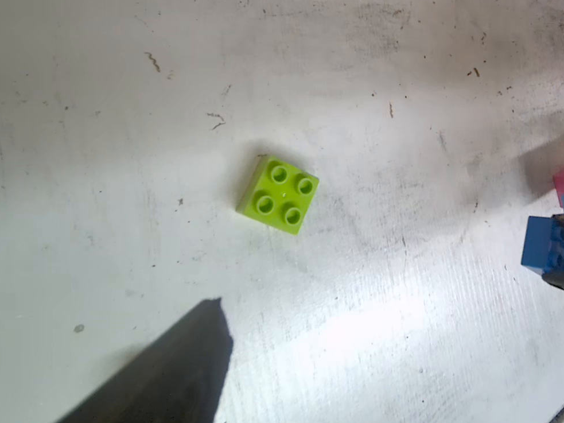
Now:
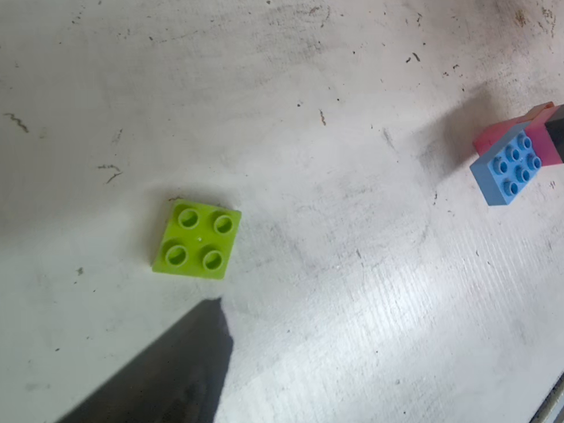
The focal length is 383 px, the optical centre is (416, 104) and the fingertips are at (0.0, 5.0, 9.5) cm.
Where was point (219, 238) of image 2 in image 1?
[300, 197]
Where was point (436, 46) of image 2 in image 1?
[494, 65]
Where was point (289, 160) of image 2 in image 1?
[358, 142]
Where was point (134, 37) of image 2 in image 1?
[251, 7]
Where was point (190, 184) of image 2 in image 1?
[276, 145]
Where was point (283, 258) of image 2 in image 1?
[341, 230]
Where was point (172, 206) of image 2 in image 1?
[264, 161]
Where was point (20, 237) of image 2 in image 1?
[140, 160]
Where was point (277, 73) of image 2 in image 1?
[359, 62]
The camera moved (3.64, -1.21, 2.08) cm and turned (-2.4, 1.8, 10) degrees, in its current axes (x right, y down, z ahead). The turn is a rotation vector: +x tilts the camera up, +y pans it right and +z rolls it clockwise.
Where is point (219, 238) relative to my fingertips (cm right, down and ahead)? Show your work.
Same point in image 1: (300, 197)
Lens distortion: small
Without the rotation = (300, 197) rotated by (2.4, -1.8, -10) degrees = (305, 201)
Disparity in x = 305 − 219 = 86 px
Pixels from centre = 305 − 416 = -111 px
Depth = (focal length × move right − pixels from centre × move ahead) ÷ disparity = (383 × 3.64 − (-111) × 2.08) ÷ 86 = (1394.12 − (-230.88)) ÷ 86 = 1625 ÷ 86 = 18.9 cm
Right of the camera ≈ -9.8 cm
Down from the camera ≈ 6.2 cm
From the fingertips = (right, down, depth) − fingertips = (-9.8, 6.2, 18.9) − (0.0, 5.0, 9.5) = (-9.8, 1.2, 9.4) cm
Between the fingers? no
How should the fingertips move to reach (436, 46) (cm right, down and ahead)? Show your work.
Same point in image 1: (494, 65)
Lens distortion: small
Without the rotation = (494, 65) rotated by (2.4, -1.8, -10) degrees = (473, 37)
Disparity in x = 473 − 436 = 37 px
Pixels from centre = 473 − 416 = 57 px
Depth = (focal length × move right − pixels from centre × move ahead) ÷ disparity = (383 × 3.64 − 57 × 2.08) ÷ 37 = (1394.12 − 118.56) ÷ 37 = 1275.56 ÷ 37 = 34.5 cm
Right of the camera ≈ 1.8 cm
Down from the camera ≈ -4.9 cm
From the fingertips = (right, down, depth) − fingertips = (1.8, -4.9, 34.5) − (0.0, 5.0, 9.5) = (1.8, -9.9, 25.0) cm
Between the fingers? no
